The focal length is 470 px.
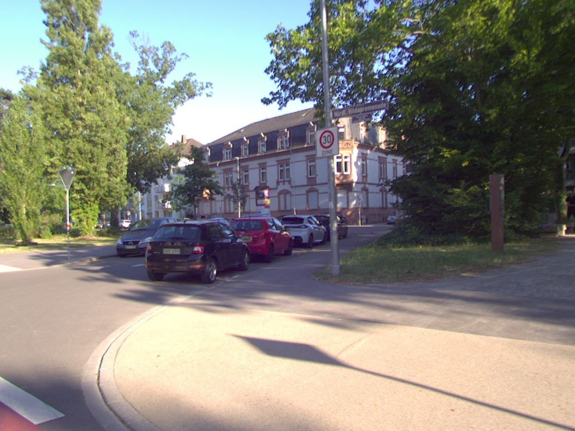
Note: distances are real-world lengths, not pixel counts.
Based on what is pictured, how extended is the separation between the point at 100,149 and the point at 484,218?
24398mm

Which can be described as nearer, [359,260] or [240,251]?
[359,260]

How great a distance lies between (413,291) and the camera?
7703mm

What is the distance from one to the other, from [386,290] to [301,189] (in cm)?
5052

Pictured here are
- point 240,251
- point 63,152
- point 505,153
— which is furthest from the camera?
point 63,152

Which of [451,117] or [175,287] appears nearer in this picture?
[175,287]

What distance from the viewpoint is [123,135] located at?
3295 centimetres

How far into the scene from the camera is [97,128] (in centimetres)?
3063

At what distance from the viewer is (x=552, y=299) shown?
6.62 meters

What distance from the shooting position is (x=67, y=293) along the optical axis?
365 inches

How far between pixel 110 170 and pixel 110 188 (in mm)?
1620

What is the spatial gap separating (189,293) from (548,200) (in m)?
14.9

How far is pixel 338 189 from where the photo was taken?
55.2 meters

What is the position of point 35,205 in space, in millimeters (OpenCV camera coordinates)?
(-14465, -580, 26083)

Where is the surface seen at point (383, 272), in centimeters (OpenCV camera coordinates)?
(189, 112, 962)

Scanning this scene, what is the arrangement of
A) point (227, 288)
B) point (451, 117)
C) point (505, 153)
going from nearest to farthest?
1. point (227, 288)
2. point (505, 153)
3. point (451, 117)

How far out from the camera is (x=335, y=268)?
35.6ft

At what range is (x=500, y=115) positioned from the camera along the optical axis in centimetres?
1488

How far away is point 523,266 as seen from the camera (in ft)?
31.2

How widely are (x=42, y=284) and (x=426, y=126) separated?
12.9 meters

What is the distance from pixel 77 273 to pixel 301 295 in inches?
296

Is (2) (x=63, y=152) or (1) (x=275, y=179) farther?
(1) (x=275, y=179)

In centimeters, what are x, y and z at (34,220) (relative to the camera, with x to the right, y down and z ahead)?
(-1425, 27, 2560)
